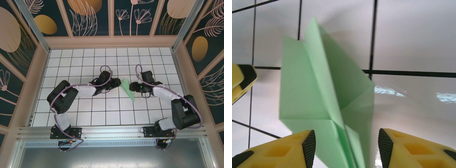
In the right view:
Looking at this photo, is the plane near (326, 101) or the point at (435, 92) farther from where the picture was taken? The plane near (326, 101) is the farther one.
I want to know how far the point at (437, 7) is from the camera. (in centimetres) I'd say 11.3 cm.
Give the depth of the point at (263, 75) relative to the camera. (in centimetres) It's 21.4 cm away.
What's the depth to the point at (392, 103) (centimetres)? Close to 12.9 cm.
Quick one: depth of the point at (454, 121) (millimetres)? It's 108 mm away.
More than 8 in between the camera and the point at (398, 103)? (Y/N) N.
